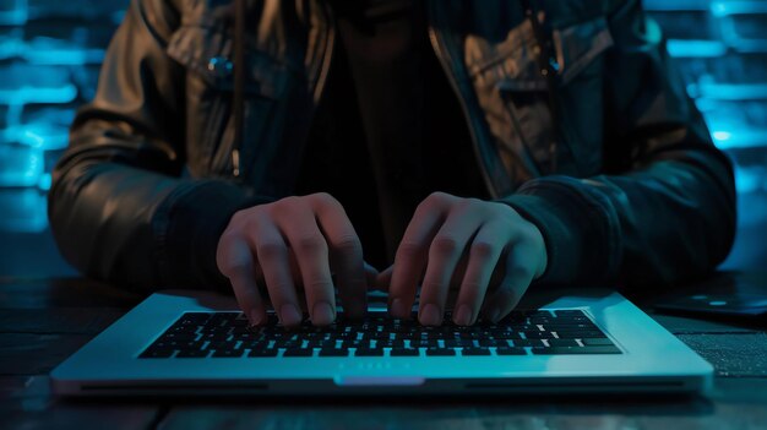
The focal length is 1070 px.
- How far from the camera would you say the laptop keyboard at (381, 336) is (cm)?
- 56 centimeters
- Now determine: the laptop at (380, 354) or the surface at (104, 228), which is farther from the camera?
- the surface at (104, 228)
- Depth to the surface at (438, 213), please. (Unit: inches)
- 25 inches
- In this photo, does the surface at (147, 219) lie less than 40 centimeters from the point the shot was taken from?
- nope
